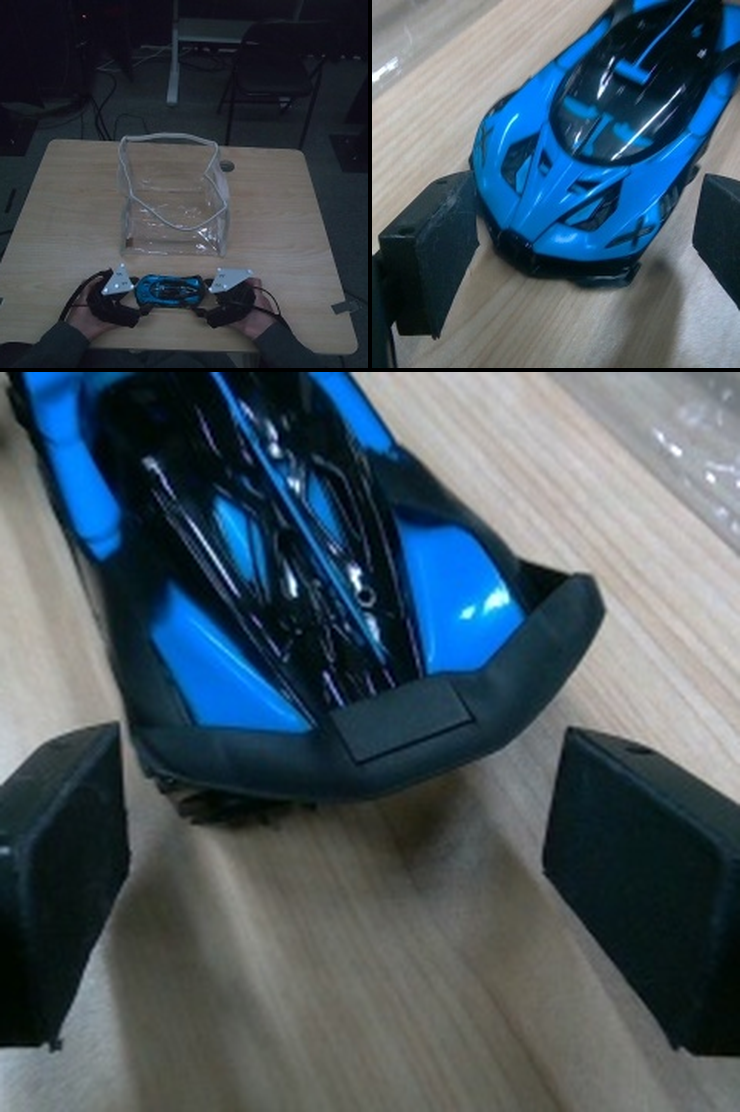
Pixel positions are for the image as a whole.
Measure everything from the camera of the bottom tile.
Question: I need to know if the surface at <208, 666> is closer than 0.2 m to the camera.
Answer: yes

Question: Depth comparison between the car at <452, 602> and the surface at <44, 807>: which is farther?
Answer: the car at <452, 602>

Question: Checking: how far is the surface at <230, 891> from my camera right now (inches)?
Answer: 4.2 in.

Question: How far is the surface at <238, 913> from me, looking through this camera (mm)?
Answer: It's roughly 105 mm from the lens.

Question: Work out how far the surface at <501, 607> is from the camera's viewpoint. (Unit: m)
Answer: Close to 0.087 m.

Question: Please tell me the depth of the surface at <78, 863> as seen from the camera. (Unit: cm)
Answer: Looks like 7.1 cm.

